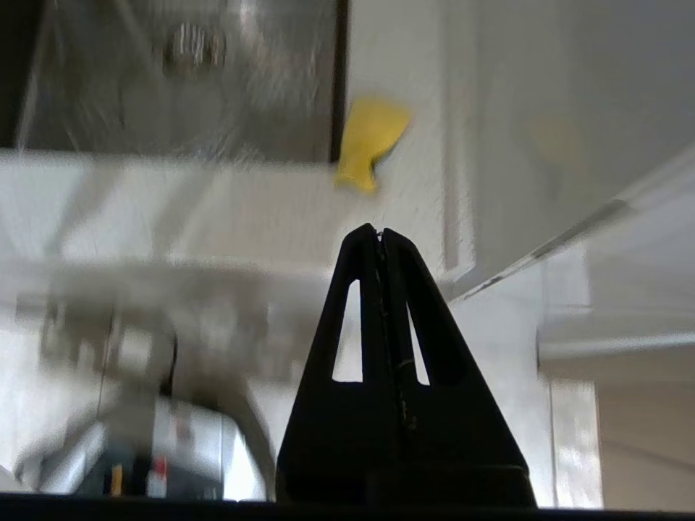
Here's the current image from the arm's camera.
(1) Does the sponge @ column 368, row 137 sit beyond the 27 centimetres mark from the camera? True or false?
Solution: True.
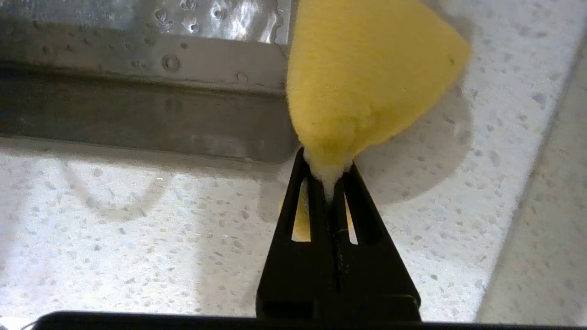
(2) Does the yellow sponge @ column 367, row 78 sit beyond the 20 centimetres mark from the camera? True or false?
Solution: False.
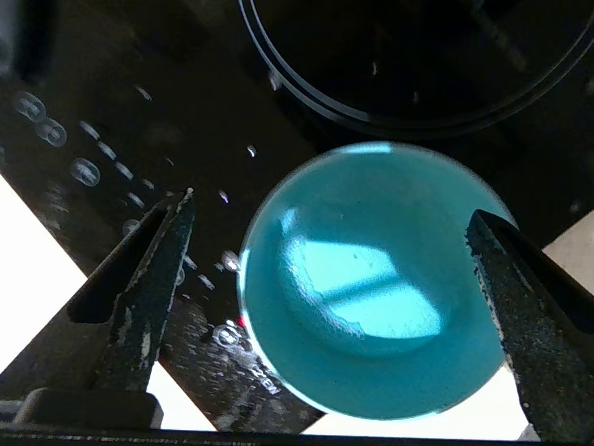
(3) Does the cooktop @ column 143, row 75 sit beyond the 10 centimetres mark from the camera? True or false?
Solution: True.
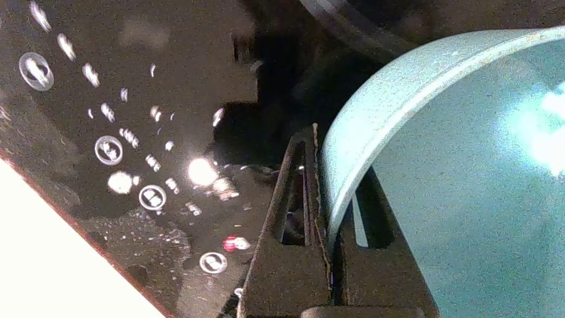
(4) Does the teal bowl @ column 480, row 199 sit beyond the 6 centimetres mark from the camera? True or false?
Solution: True.
